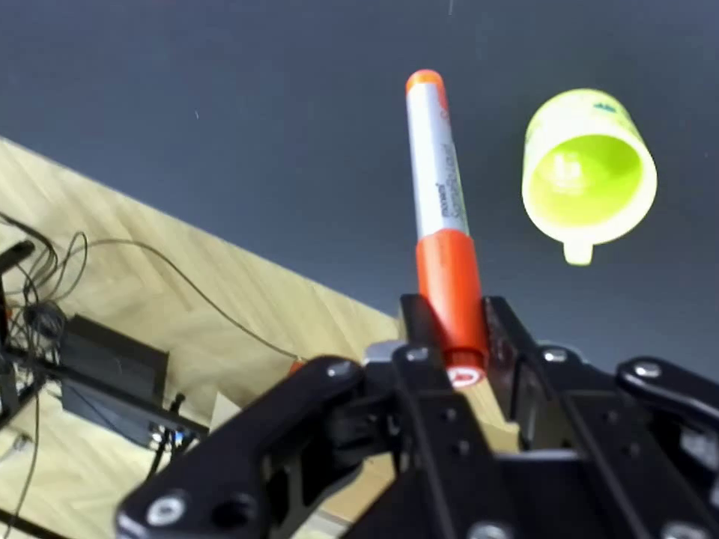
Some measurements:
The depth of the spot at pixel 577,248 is 424 mm.
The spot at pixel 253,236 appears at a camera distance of 590 mm.
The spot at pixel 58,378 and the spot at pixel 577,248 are 1859 mm apart.
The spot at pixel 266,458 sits 94 mm from the camera.
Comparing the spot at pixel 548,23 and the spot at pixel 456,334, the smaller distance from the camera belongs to the spot at pixel 456,334.
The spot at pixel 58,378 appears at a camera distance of 1822 mm.
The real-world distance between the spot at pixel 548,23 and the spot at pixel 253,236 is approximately 344 mm.
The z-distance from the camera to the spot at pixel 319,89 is 488 mm.
